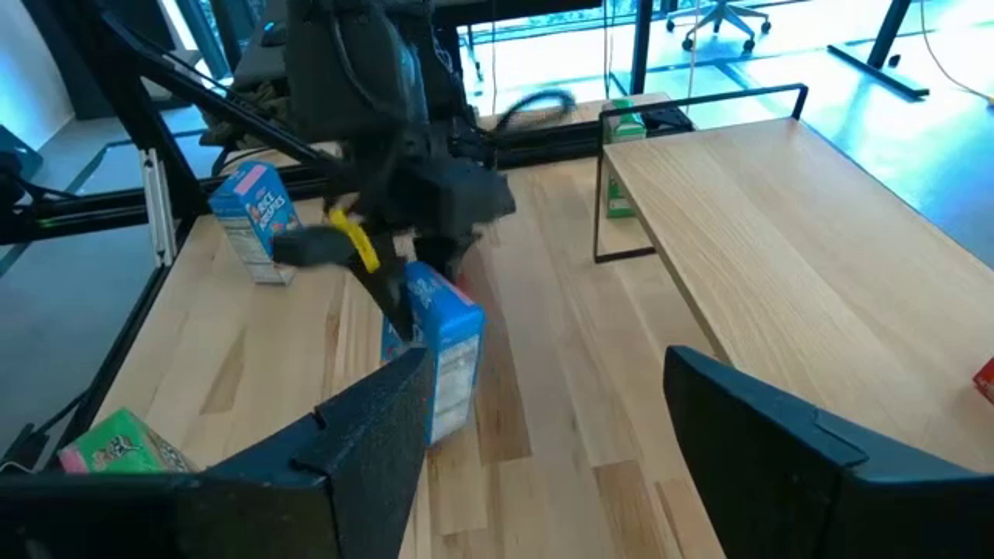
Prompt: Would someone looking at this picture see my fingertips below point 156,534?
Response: No

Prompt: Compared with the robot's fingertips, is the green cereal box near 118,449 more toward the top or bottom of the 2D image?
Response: Bottom

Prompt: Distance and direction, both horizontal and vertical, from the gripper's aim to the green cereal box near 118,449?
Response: Left by 25.2 centimetres, down by 15.1 centimetres

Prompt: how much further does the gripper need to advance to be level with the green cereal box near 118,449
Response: 15.6 centimetres

